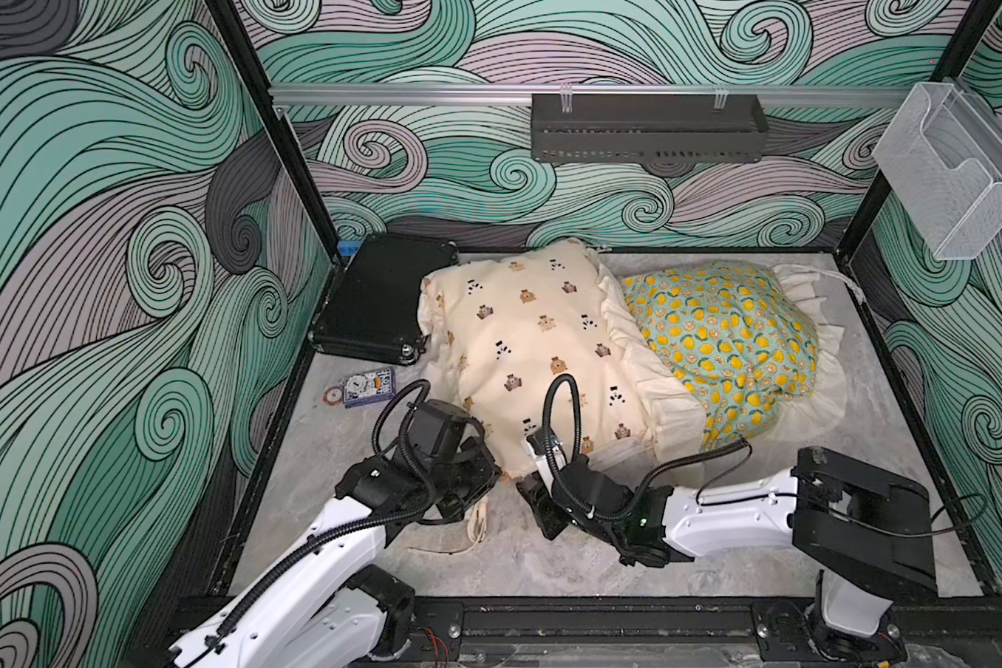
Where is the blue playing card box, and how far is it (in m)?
(370, 386), 0.989 m
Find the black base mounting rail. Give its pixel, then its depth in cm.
(501, 630), 76.2 cm
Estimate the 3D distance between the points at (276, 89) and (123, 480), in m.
0.67
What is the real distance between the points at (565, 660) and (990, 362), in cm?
79.9
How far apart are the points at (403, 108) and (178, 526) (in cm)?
77.3
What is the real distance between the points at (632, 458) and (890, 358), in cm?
60.7
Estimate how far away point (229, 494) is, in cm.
89.4
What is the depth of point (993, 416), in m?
0.86
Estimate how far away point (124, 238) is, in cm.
68.8
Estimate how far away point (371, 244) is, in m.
1.18
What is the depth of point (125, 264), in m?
0.69
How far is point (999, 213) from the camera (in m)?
0.77
